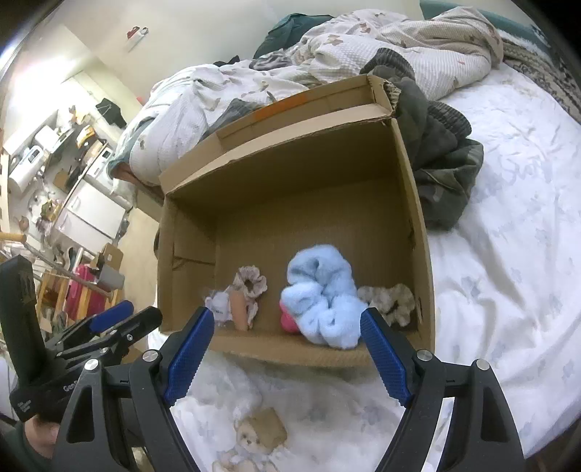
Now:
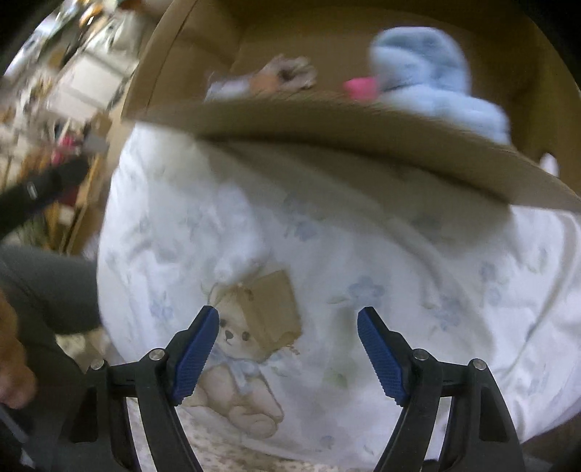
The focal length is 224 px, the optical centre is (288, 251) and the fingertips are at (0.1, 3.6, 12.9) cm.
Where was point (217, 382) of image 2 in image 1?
[246, 468]
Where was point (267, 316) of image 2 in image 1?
[266, 429]
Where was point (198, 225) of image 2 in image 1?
[220, 385]
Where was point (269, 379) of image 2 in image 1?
[275, 462]
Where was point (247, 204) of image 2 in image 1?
[245, 375]
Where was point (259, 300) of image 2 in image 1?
[261, 422]
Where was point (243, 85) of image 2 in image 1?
[225, 300]
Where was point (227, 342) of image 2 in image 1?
[248, 446]
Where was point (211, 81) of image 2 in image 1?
[204, 297]
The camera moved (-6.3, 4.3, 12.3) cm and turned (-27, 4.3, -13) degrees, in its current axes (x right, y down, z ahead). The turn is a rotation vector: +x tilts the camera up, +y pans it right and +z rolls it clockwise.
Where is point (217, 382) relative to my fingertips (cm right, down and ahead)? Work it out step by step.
Match in image 1: (246, 468)
Lens distortion: too large to triangulate
Depth ≈ 14.8 cm
Right of the camera ≈ -5.6 cm
Down from the camera ≈ 10.2 cm
From the fingertips = (right, down, depth) − fingertips = (-5.6, 10.2, 14.8) − (0.1, 3.6, 12.9) = (-5.7, 6.6, 1.9) cm
Would the fingertips close on that exact spot? no
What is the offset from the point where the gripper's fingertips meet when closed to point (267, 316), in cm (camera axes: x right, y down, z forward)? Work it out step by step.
Match in image 1: (266, 429)
Lens distortion: too large to triangulate
Depth ≈ 14.5 cm
Right of the camera = (x − centre x) × depth ÷ focal length = (267 − 288) × 14.5 ÷ 224 = -1.4 cm
Down from the camera = (y − centre y) × depth ÷ focal length = (316 − 251) × 14.5 ÷ 224 = 4.2 cm
From the fingertips = (right, down, depth) − fingertips = (-1.4, 4.2, 14.5) − (0.1, 3.6, 12.9) = (-1.5, 0.6, 1.6) cm
Would the fingertips close on that exact spot? maybe
